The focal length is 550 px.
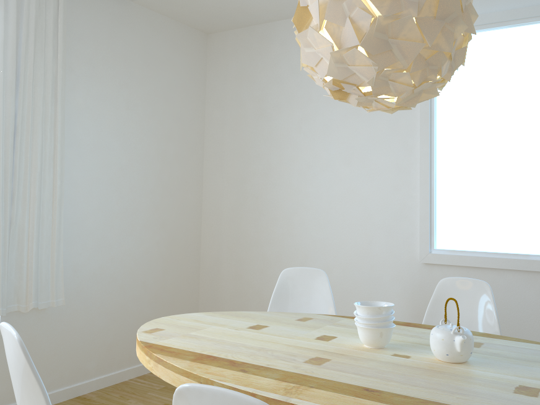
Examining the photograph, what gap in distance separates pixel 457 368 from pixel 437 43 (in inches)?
41.5

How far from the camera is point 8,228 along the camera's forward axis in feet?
10.2

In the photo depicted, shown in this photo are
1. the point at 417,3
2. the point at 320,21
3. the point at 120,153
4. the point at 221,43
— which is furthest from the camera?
the point at 221,43

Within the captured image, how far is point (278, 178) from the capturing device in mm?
4206

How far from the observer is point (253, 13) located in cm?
410

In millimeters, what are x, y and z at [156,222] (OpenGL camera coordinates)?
(-853, -144, -4197)

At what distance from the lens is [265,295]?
4.26 metres

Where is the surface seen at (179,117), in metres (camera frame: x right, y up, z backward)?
(-0.72, 0.68, -4.38)

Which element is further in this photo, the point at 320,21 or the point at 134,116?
the point at 134,116

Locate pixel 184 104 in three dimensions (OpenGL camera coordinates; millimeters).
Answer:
(-693, 790, -4416)

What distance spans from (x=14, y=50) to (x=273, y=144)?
1.90 meters

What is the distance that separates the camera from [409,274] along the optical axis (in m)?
3.63

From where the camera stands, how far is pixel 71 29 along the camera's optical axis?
11.6ft

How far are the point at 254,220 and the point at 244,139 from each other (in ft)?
2.15

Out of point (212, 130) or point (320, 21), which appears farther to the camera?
point (212, 130)

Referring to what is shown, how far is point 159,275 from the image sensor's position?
4235 mm

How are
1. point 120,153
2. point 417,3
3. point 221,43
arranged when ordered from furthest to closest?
point 221,43 → point 120,153 → point 417,3

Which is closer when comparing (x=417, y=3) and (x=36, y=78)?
(x=417, y=3)

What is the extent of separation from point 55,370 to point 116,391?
1.47 feet

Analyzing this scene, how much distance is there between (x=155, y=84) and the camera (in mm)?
4148

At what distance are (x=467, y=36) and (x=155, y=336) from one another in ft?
5.27

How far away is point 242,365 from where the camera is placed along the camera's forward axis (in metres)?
1.82

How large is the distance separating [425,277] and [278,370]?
205 cm
